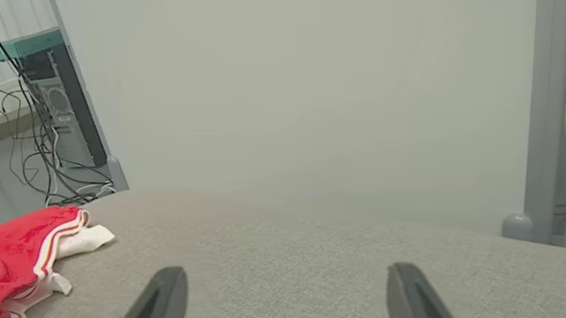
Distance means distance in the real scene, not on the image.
* **line length point [73, 124] to point [16, 116]:** 1.103 m
* **point [194, 30] observed depth:** 0.910 m
* **point [343, 230] range from camera:** 0.463 m
* **distance from camera to point [257, 67]:** 0.854 m
* **point [16, 116] camera depth:** 2.826 m
* **estimated 3D distance, point [299, 41] to point [257, 67]:** 0.101 m
